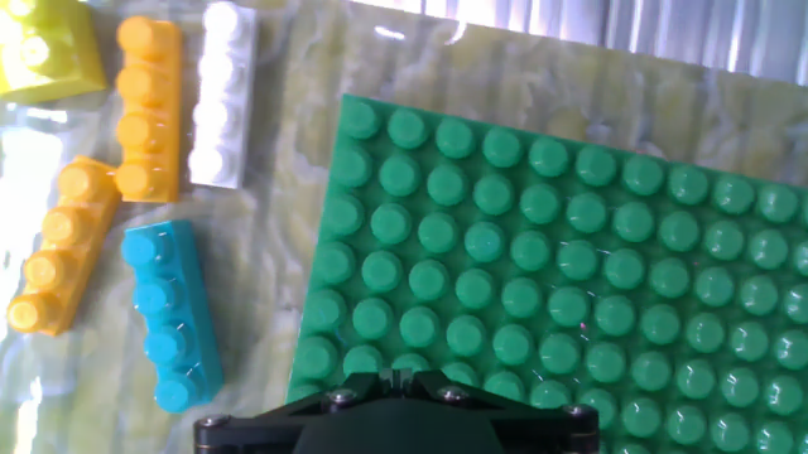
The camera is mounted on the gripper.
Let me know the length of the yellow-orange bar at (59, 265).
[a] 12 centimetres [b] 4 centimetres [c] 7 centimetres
a
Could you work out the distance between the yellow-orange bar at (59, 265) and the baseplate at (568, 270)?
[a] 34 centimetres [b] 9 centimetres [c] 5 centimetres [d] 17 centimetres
a
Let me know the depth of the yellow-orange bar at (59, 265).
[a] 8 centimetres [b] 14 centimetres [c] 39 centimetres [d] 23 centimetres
c
